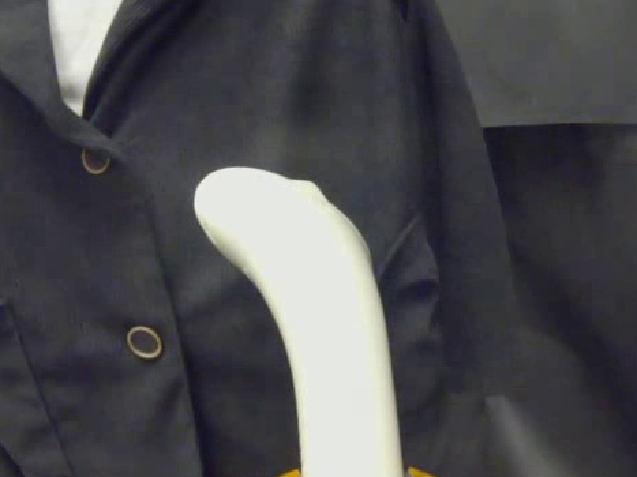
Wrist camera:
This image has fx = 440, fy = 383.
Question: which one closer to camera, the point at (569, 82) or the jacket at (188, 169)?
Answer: jacket at (188, 169)

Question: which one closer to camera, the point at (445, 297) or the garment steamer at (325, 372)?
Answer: garment steamer at (325, 372)

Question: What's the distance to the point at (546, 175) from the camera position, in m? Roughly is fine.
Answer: 0.50

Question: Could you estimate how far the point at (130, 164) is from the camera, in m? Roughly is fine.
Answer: 0.23

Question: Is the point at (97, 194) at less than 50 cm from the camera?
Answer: Yes.

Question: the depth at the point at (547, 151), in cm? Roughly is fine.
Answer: 48

